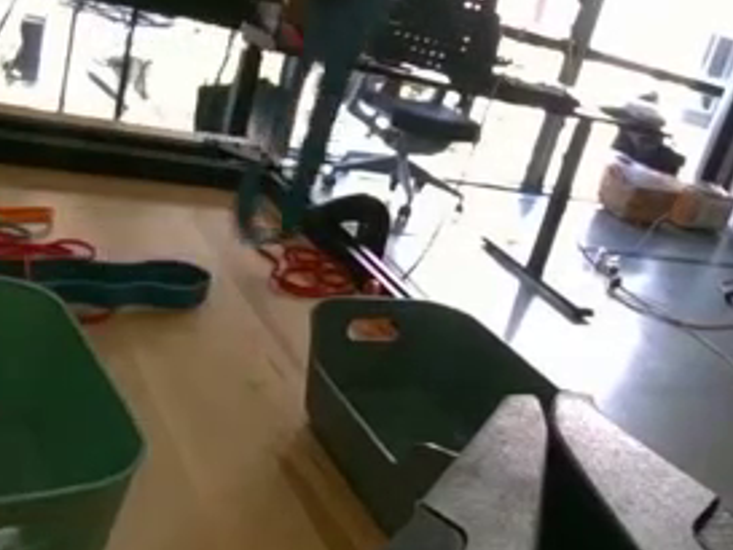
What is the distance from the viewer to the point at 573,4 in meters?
4.62

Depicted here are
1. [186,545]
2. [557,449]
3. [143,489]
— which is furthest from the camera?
[143,489]

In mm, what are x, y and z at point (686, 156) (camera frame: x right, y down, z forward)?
(1933, -715, 5082)

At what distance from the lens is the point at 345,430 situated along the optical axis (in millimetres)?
415

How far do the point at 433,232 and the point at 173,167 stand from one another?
310.6 cm

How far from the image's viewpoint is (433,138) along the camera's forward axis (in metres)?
3.69

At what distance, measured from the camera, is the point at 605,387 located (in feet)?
9.10

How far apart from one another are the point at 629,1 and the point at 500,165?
1.24 meters

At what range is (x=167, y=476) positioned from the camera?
39.2cm

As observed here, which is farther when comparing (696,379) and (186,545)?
(696,379)

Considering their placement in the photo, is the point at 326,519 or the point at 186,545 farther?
the point at 326,519

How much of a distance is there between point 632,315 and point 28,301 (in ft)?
10.98

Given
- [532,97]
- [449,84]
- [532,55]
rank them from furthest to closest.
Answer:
[532,55]
[532,97]
[449,84]

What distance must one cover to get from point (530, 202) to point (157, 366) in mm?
4190

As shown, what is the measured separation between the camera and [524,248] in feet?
12.81

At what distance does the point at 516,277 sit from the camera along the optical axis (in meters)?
3.60

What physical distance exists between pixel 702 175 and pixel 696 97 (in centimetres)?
48.7

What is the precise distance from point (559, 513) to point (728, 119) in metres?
5.61

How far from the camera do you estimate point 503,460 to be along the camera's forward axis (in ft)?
0.27

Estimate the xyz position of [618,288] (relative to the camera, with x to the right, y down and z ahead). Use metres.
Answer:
(1.119, 0.059, 3.749)

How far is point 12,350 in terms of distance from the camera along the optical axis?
15.69 inches

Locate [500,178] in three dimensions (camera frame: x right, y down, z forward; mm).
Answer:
(715, -507, 4537)

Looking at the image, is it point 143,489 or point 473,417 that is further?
point 473,417
